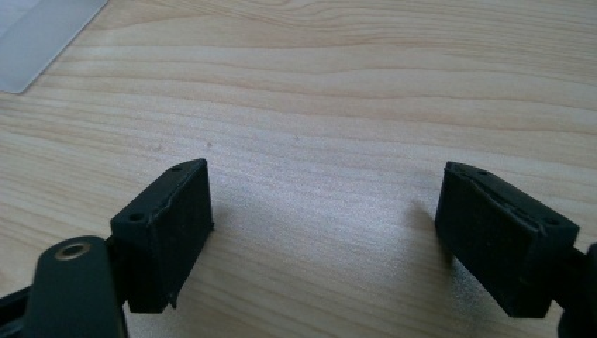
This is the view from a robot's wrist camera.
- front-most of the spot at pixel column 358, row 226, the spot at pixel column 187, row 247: the spot at pixel column 187, row 247
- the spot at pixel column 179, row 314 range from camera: 9.0 cm
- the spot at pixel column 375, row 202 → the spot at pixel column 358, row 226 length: 1.1 cm
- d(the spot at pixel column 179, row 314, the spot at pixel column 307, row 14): 14.1 cm
